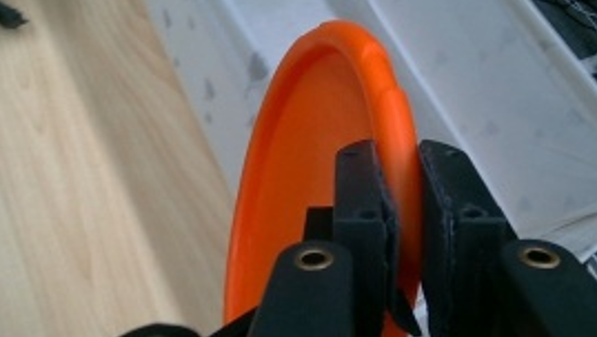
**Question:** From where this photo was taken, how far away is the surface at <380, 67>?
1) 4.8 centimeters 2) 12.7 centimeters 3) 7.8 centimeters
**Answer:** 2

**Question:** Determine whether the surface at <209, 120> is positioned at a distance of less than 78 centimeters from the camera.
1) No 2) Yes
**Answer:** 2

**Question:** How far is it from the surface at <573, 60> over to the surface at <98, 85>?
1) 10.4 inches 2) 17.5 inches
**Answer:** 2

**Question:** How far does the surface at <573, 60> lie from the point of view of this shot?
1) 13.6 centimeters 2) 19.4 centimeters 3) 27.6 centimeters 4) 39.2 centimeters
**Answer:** 4

